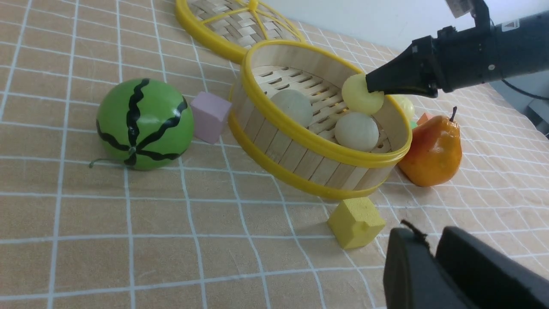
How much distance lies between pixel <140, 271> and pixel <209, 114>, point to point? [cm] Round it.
17 cm
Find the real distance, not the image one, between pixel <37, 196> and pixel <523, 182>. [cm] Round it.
71 cm
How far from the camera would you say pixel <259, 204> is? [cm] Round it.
37 cm
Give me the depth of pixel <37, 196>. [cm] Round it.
28 cm
